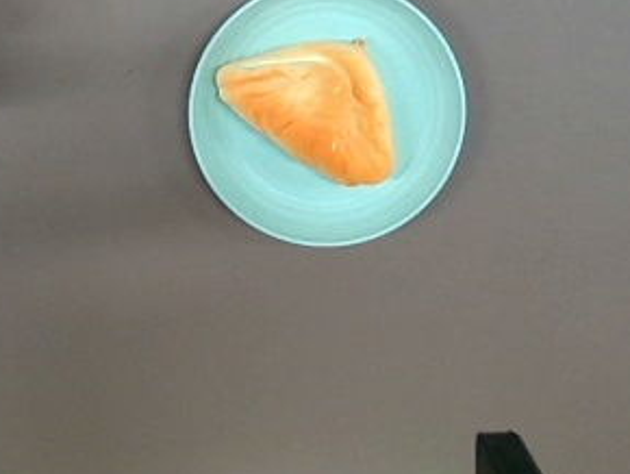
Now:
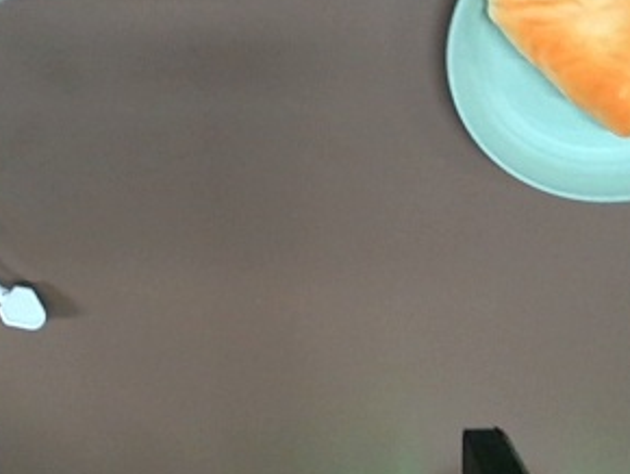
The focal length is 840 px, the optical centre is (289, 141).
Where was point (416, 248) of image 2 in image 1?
[200, 315]
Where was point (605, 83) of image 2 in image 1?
[317, 139]
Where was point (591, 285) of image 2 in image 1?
[358, 326]
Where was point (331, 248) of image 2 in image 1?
[124, 327]
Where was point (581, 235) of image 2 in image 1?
[339, 281]
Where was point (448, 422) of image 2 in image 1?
out of view
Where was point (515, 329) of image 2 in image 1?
[302, 378]
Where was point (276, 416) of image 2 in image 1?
out of view
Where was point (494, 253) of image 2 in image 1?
[268, 309]
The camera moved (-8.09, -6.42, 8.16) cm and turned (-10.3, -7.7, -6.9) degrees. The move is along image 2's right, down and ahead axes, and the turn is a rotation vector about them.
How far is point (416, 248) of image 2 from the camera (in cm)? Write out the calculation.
In image 1: (200, 315)
Lens distortion: small
With the camera's turn undone = (200, 315) rotated by (10.3, 7.7, 6.9) degrees = (303, 156)
Shift in x = 303 − 416 = -113 px
Pixels from centre = 303 − 289 = 14 px
Depth = (focal length × move right − pixels from centre × move ahead) / shift = (840 × (-8.09) − 14 × 8.16) / (-113) = (-6795.6 − 114.24) / (-113) = -6909.84 / (-113) = 61.1 cm
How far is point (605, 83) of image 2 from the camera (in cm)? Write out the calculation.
In image 1: (317, 139)
Lens distortion: small
With the camera's turn undone = (317, 139) rotated by (10.3, 7.7, 6.9) degrees = (442, -4)
Shift in x = 442 − 605 = -163 px
Pixels from centre = 442 − 289 = 153 px
Depth = (focal length × move right − pixels from centre × move ahead) / shift = (840 × (-8.09) − 153 × 8.16) / (-163) = (-6795.6 − 1248.48) / (-163) = -8044.08 / (-163) = 49.4 cm
